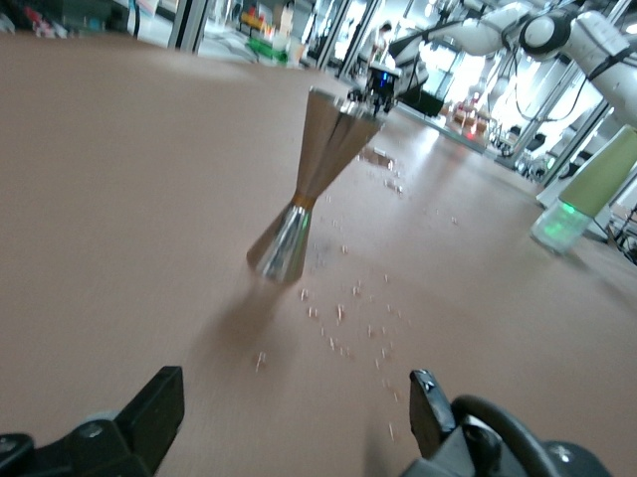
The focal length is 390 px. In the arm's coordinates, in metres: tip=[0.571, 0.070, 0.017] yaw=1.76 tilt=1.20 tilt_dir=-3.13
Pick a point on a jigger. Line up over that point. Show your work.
Jigger: at (339, 126)
Going straight down, the gripper lands at: (281, 415)
Gap right in the picture ~ -0.016 m (measured in the arm's xy plane; from this camera angle, the point appears right of the landing spot)
Gap up in the picture ~ 0.095 m
Picture right, in the arm's axes = (cos(yaw), sin(yaw)) = (cos(1.76), sin(1.76)) = (-0.188, 0.982)
Picture up, in the arm's axes = (-sin(yaw), cos(yaw)) = (-0.982, -0.188)
Move = gap right * picture right + gap up * picture up = -0.016 * (-0.188, 0.982) + 0.095 * (-0.982, -0.188) = (-0.090, -0.034) m
Target = tip + move = (0.571, 0.070) + (-0.090, -0.034) = (0.481, 0.036) m
Length of the move = sqrt((-0.090)**2 + (-0.034)**2) = 0.096 m
Already lined up (within 0.02 m)? 0.096 >= 0.02, so no
